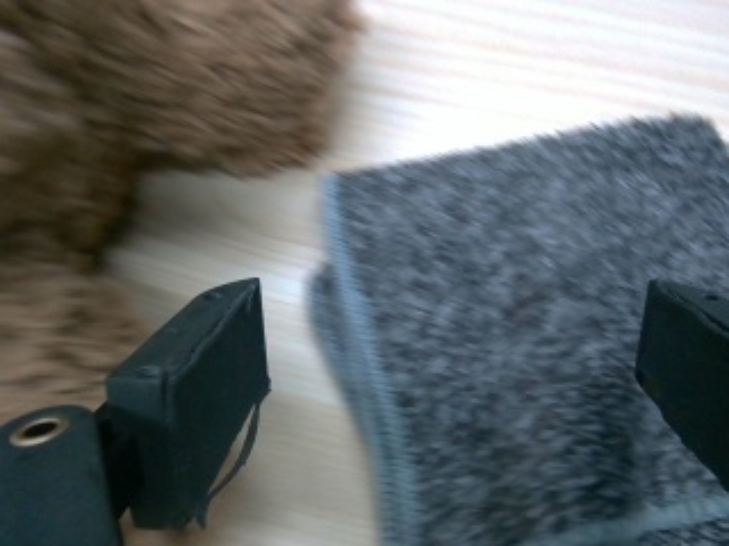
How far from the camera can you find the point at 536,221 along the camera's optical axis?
0.501 ft

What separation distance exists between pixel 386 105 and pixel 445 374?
112 millimetres

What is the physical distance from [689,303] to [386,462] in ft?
0.280

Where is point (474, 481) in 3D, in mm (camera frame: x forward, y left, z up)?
(126, -29, -54)

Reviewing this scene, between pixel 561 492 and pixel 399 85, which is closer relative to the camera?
pixel 561 492

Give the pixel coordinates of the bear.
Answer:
[71,126]

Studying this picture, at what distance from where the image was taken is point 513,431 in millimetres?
129

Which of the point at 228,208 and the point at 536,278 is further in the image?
the point at 228,208

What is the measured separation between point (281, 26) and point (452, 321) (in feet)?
0.349

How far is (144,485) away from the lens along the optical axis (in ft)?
0.232

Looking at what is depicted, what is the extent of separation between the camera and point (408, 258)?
15.1cm

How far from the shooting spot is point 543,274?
0.479ft

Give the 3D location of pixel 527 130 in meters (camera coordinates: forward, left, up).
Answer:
(0.188, -0.064, 0.056)

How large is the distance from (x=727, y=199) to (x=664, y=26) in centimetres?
10.3

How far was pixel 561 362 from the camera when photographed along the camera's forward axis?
0.135m

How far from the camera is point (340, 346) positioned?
15.0 centimetres

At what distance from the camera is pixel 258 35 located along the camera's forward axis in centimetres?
15.6

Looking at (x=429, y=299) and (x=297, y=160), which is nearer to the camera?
(x=429, y=299)
